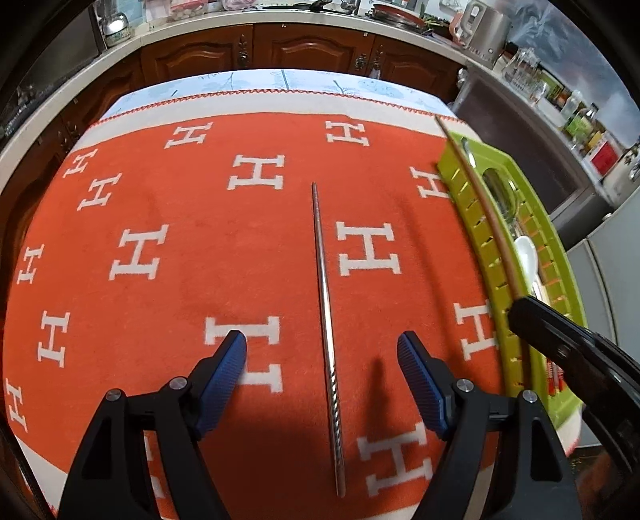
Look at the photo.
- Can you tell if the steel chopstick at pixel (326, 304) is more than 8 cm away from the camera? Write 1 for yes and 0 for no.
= 1
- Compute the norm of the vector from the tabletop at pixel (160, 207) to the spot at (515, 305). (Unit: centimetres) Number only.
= 25
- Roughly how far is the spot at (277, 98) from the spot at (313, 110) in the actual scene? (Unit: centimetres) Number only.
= 6
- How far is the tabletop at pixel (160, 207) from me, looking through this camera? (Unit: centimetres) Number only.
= 17
